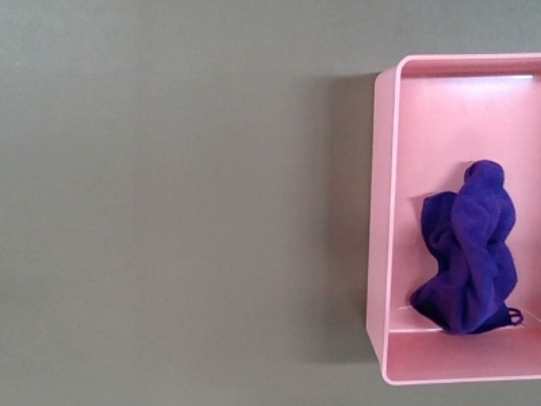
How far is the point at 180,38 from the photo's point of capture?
0.55 meters

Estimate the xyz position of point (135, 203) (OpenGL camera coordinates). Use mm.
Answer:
(-150, -1, -576)

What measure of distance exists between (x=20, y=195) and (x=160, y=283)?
7.24 inches

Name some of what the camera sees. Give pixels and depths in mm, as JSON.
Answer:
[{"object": "cloth", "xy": [472, 253], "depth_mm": 552}, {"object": "pink bin", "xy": [379, 221], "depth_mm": 554}]

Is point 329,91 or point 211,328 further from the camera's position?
point 211,328

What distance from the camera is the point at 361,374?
64.1 cm

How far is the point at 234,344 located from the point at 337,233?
180 mm

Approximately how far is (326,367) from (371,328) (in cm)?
8.2

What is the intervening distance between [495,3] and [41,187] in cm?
52.1

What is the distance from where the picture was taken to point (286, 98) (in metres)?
0.57

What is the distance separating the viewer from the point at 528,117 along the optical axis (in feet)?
1.95

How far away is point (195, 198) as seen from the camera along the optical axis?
1.905ft

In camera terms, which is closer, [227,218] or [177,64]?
[177,64]

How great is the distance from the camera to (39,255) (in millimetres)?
578

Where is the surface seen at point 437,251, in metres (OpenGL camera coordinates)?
(0.184, -0.054, -0.594)

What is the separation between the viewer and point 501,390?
26.03 inches

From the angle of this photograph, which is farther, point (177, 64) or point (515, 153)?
point (515, 153)

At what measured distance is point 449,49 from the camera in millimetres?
575
